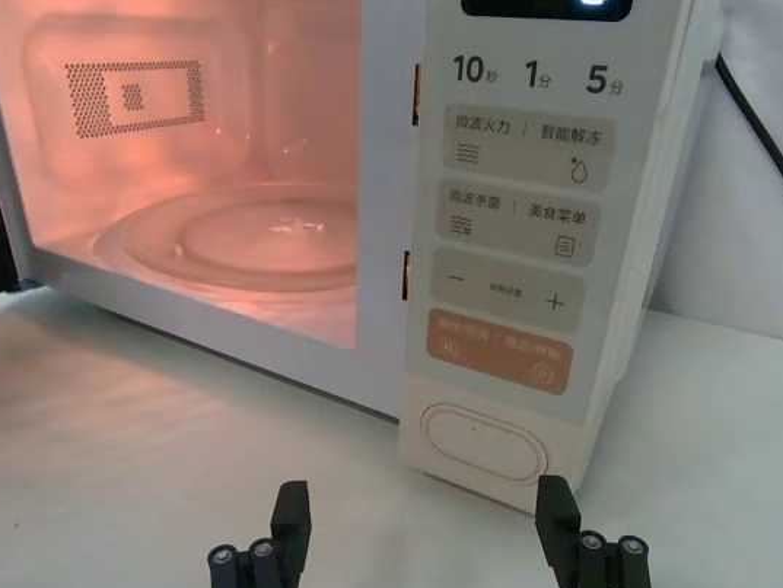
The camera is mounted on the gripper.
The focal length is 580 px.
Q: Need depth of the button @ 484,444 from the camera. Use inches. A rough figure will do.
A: 10 in
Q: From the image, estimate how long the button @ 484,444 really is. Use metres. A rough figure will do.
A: 0.06 m
